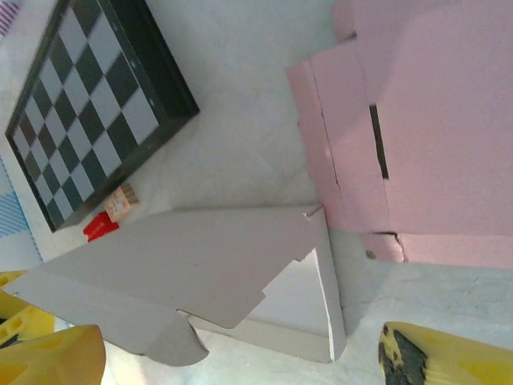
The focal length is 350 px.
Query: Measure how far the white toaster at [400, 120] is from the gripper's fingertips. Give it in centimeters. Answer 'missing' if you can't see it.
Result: missing
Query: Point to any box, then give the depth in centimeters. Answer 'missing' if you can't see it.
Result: [203, 263], 22.8 cm
